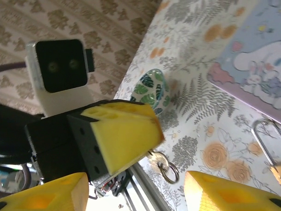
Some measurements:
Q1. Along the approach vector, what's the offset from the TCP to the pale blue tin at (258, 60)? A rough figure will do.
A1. approximately 116 mm

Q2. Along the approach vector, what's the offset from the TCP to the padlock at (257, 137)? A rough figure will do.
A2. approximately 97 mm

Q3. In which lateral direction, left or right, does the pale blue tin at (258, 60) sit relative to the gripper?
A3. right

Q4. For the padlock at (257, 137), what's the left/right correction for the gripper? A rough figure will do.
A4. 136 mm to the right

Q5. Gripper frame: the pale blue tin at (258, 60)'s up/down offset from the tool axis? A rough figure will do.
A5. 41 mm up

